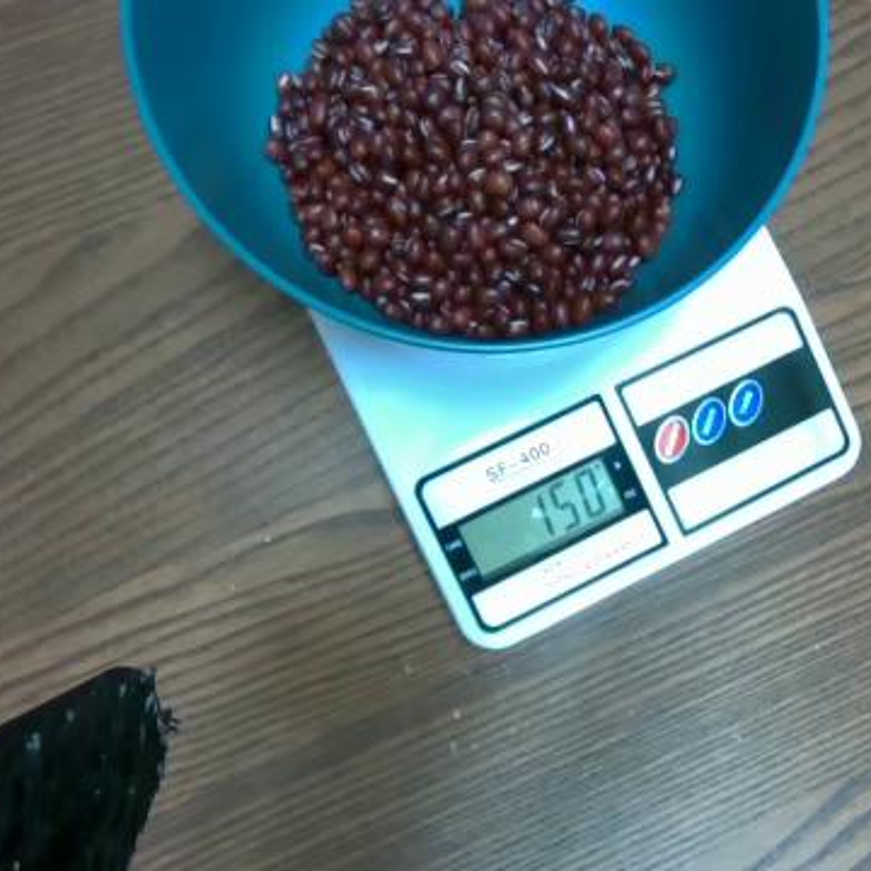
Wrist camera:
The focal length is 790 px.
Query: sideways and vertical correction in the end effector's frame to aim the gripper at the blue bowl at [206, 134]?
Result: 0.087 m left, 0.054 m up
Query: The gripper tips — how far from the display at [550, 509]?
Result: 0.165 m
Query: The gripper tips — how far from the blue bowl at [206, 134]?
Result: 0.177 m
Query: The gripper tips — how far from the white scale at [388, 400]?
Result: 0.172 m
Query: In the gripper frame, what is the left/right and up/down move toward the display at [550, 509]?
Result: 0.002 m right, 0.063 m down
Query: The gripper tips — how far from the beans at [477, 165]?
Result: 0.171 m
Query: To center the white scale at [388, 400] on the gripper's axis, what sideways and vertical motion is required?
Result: 0.051 m left, 0.028 m down
